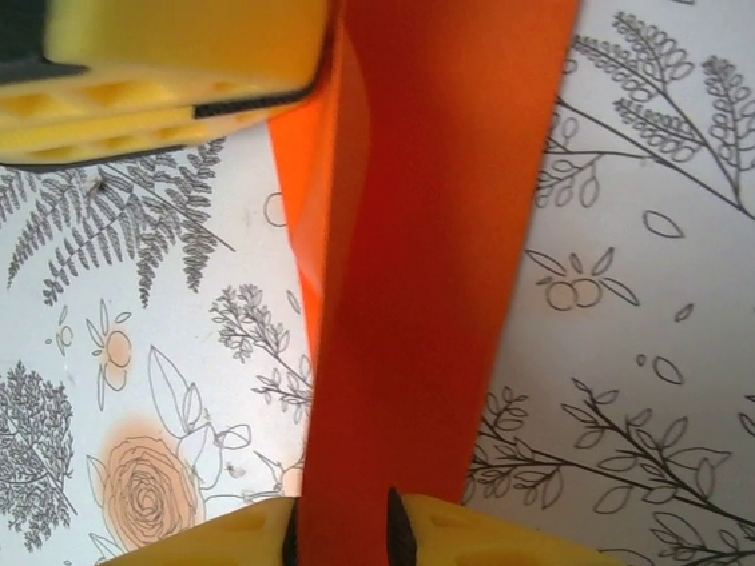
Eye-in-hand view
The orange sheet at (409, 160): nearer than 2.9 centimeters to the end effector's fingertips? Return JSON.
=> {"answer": false}
